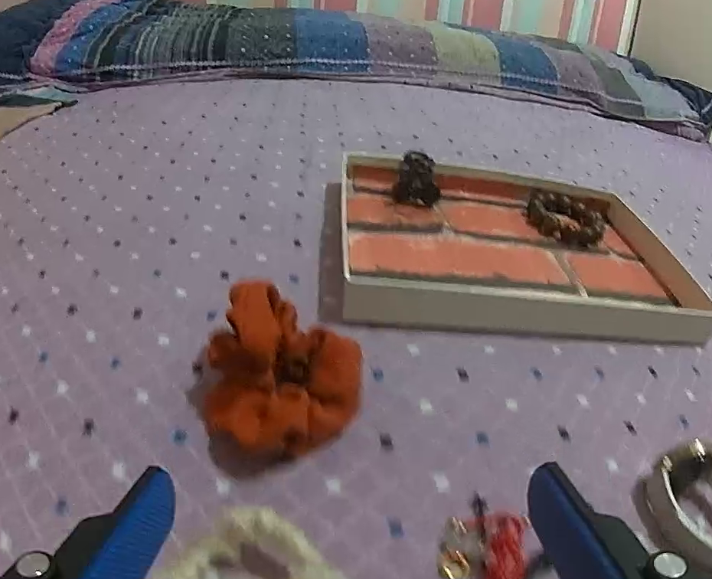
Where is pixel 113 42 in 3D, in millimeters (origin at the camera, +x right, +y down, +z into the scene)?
(-589, -627, 942)

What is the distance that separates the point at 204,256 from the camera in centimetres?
37.3

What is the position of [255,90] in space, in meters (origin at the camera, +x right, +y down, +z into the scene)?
(-0.200, -0.406, 0.883)

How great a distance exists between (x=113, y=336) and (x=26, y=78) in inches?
42.93

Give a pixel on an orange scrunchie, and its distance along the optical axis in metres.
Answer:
[283, 379], 0.239 metres

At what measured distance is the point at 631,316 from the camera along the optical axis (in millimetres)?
318

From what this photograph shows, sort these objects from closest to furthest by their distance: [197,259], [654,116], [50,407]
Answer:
1. [50,407]
2. [197,259]
3. [654,116]

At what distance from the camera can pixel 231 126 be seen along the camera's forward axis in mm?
668

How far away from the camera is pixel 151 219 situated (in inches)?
16.56

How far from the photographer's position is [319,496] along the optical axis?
0.676 feet

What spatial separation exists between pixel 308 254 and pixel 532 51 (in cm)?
105.2

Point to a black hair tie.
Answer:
(417, 180)

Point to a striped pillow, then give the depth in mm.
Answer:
(310,38), 988 mm

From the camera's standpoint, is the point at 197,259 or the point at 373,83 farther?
the point at 373,83

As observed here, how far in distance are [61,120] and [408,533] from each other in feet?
2.901

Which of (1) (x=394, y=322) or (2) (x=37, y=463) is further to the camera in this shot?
(1) (x=394, y=322)

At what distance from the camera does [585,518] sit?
0.082 metres

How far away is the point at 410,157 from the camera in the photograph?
18.55 inches

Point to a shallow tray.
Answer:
(524,310)

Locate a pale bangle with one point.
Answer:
[697,505]

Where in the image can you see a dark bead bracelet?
(566, 212)

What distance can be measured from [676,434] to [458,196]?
340 mm

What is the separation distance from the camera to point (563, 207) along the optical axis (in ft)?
1.670
